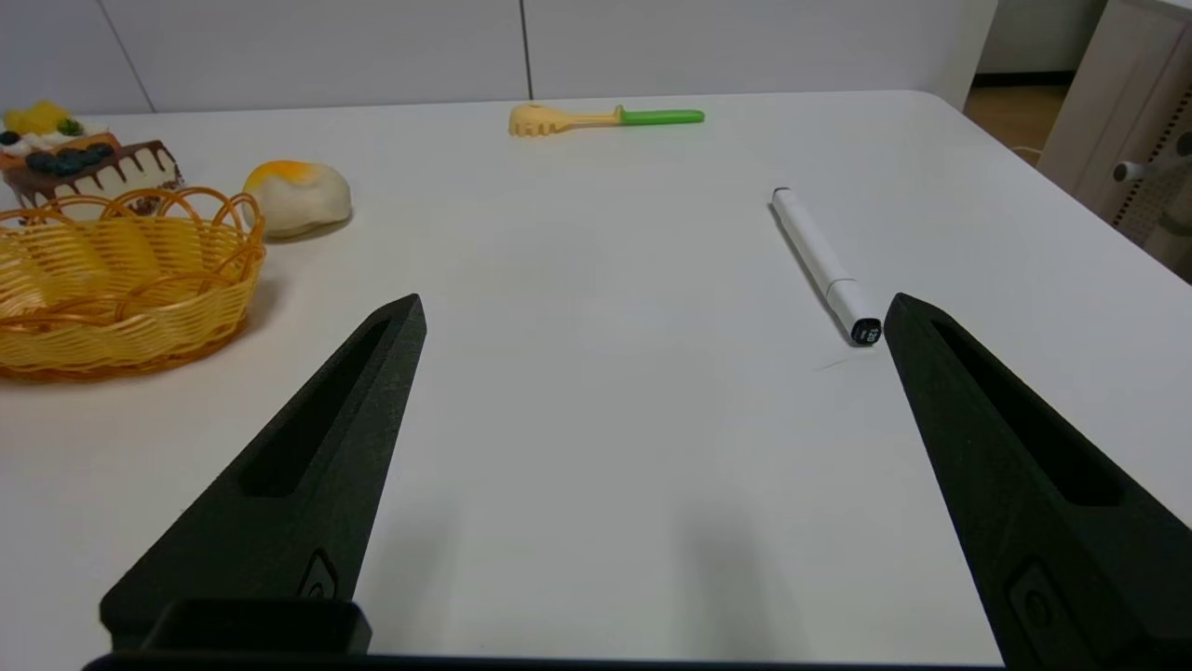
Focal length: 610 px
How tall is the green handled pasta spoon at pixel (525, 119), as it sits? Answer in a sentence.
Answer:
Its top is 1.8 centimeters up.
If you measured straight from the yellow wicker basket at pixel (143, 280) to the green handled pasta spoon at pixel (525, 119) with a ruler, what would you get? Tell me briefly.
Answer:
Roughly 32.5 centimeters in a straight line.
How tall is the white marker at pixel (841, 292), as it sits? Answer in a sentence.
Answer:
Its top is 1.5 centimeters up.
